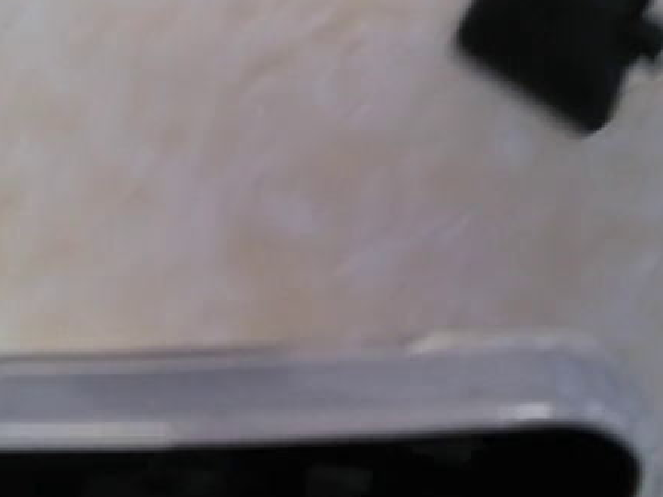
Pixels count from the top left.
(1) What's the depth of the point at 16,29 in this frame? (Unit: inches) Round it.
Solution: 10 inches
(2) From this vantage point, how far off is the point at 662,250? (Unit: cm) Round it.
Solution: 30 centimetres
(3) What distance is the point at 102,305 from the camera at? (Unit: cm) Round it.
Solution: 24 centimetres
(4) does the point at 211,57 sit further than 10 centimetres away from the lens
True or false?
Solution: True
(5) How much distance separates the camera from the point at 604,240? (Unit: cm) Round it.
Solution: 29 centimetres
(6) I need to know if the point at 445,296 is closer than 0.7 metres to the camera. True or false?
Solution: True
